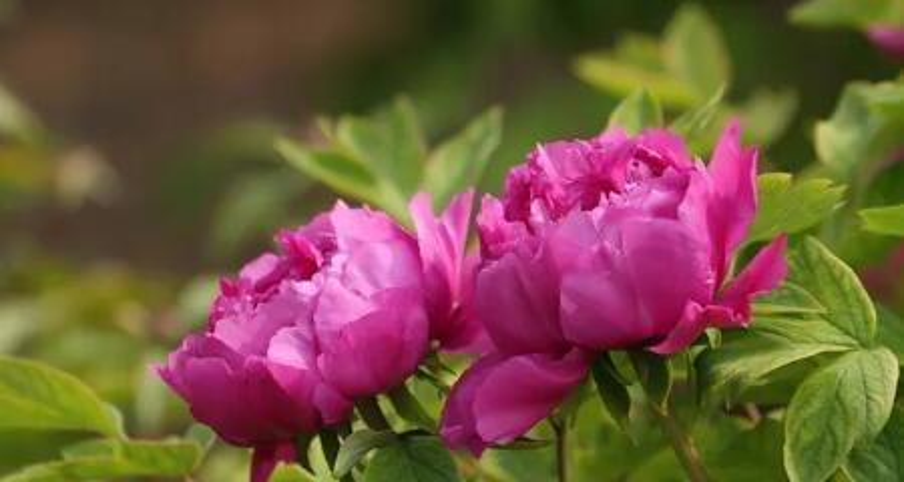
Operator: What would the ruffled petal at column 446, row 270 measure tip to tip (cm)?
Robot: Estimated 6.9 cm.
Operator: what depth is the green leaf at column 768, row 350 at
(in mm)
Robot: 1255 mm or so.
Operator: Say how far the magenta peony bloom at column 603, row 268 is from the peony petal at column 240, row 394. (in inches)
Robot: Looks like 6.8 in.
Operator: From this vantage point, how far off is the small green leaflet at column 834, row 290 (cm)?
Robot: I'd say 129.7 cm.
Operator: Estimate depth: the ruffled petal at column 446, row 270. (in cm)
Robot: 129.6 cm, roughly.
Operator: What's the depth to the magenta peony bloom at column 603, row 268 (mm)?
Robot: It's 1222 mm away.
